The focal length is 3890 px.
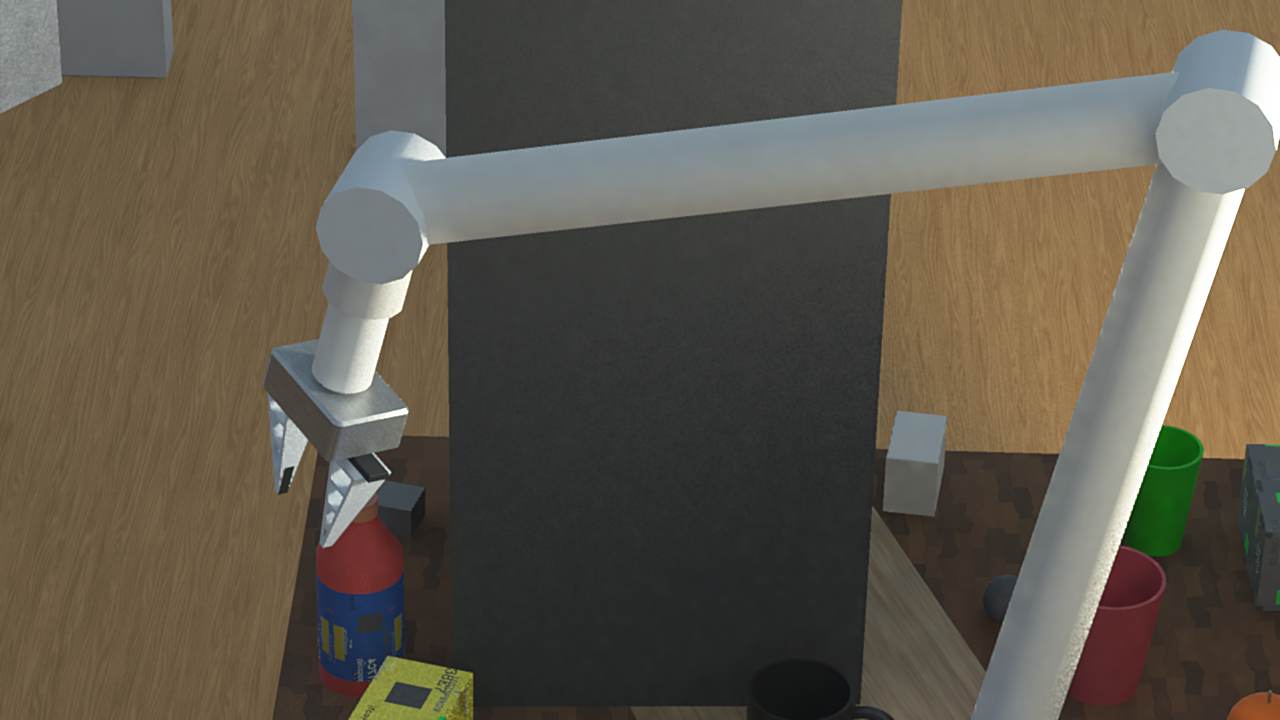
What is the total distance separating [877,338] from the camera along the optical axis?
282.7cm

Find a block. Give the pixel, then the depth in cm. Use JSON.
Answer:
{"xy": [915, 463], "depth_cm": 320.1}

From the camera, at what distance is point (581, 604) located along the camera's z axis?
9.670 ft

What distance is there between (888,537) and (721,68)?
2.045 ft

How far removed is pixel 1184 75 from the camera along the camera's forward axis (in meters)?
2.29

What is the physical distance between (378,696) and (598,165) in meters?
0.62

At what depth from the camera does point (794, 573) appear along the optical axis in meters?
2.94

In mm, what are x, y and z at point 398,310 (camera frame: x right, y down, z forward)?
(-157, -32, 2520)

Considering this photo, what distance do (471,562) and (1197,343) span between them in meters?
1.90

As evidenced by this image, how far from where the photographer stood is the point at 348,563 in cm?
294.5

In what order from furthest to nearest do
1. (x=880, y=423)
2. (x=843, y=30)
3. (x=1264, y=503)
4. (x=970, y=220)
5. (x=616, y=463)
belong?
(x=970, y=220), (x=880, y=423), (x=1264, y=503), (x=616, y=463), (x=843, y=30)

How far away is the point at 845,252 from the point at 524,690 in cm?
45.5

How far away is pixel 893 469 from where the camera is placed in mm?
3208

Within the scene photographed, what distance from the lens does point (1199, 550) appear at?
3.19 metres

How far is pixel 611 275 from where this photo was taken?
109.95 inches

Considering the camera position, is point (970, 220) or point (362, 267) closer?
point (362, 267)

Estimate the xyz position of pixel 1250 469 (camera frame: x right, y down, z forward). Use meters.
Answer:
(0.497, 0.089, 3.165)
